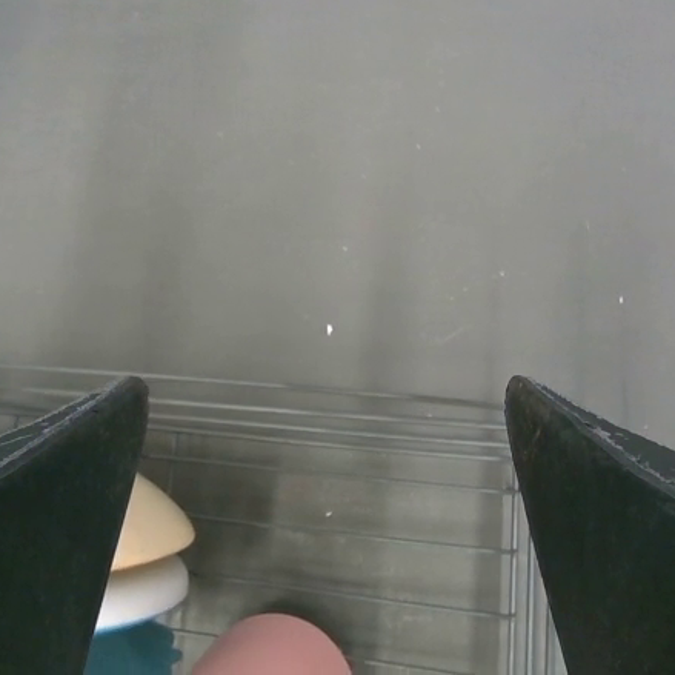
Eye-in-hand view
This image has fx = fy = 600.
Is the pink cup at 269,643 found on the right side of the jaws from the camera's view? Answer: no
